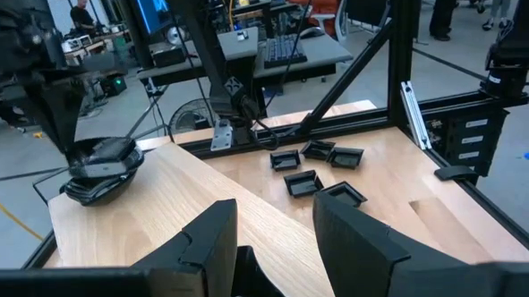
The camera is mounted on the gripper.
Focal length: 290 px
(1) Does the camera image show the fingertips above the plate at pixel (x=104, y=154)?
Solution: no
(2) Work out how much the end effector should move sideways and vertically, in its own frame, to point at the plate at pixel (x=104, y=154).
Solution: left by 187 millimetres / down by 69 millimetres
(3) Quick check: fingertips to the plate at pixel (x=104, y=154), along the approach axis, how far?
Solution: approximately 240 millimetres
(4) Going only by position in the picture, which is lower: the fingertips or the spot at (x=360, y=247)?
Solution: the spot at (x=360, y=247)
